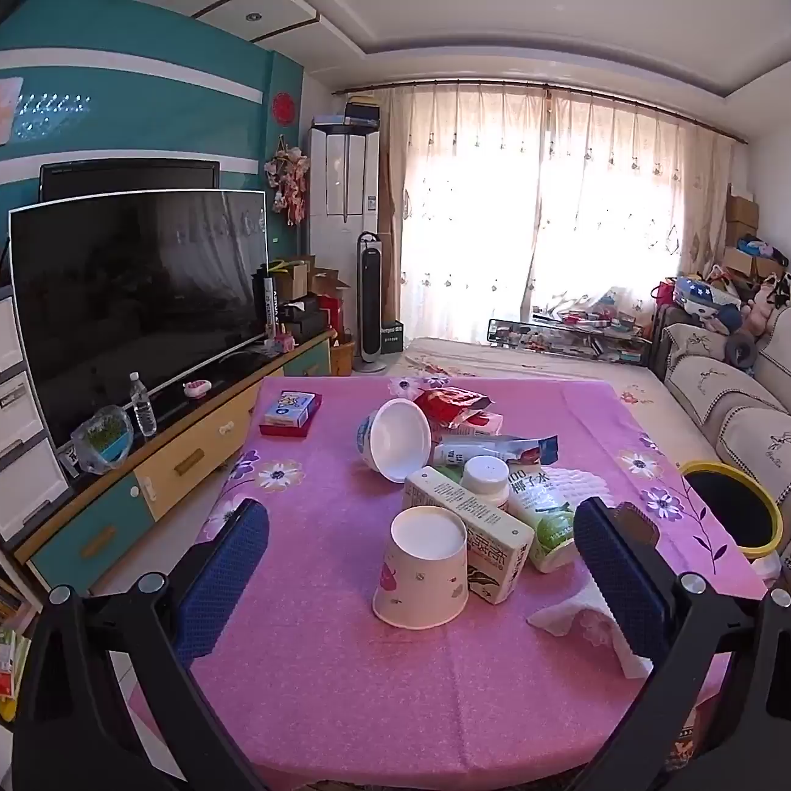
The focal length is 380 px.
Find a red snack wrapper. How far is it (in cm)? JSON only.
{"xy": [448, 407], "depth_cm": 46.0}
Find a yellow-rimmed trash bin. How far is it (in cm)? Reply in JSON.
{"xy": [718, 479], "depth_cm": 50.7}
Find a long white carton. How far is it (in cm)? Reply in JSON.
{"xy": [498, 539], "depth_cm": 25.5}
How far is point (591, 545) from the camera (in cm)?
8.7
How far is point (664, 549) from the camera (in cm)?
31.4
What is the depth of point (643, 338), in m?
2.442
